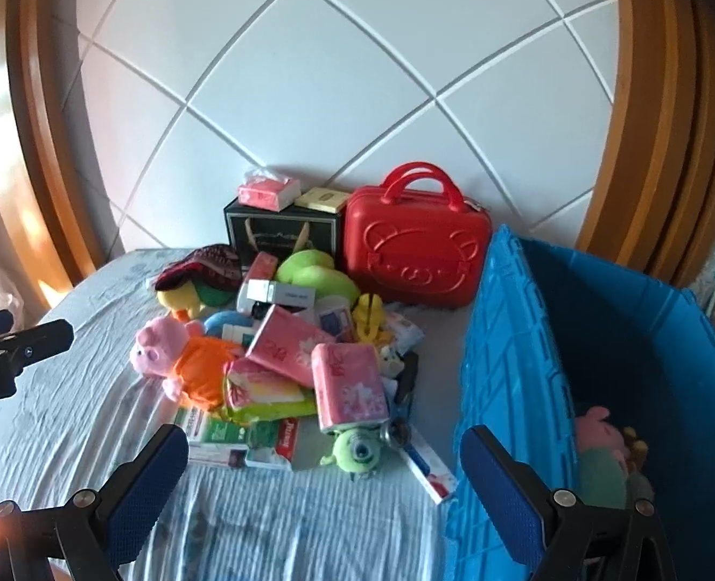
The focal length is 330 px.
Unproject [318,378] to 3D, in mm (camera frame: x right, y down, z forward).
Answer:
(-54, 123, 452)

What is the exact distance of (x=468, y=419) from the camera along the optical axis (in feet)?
1.204

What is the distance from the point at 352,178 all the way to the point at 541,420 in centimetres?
71.0

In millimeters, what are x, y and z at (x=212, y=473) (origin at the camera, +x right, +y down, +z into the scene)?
(-217, 275, 412)

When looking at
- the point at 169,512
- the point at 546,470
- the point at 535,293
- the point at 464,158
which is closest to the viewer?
the point at 546,470

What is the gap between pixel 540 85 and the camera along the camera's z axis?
1.929ft

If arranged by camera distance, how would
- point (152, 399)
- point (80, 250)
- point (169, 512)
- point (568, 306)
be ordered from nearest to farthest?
point (169, 512), point (568, 306), point (152, 399), point (80, 250)

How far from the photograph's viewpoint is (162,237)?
0.919m

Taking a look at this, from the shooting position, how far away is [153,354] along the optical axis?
445mm

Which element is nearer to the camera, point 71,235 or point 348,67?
point 348,67

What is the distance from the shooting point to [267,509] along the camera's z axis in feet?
1.248

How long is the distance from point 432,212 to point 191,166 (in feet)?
2.088

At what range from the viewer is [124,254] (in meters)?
0.954

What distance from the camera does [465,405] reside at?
1.322ft

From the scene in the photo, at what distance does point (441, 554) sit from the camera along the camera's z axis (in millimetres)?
337

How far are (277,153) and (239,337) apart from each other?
485mm

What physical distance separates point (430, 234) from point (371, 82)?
0.374 metres

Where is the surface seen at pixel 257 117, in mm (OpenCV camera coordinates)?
(-227, -427, 701)

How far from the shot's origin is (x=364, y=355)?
1.561ft

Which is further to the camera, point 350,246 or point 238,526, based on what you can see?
point 350,246

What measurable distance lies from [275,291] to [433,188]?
424 millimetres

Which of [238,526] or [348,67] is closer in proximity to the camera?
[238,526]

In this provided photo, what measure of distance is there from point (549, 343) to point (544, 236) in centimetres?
71.9
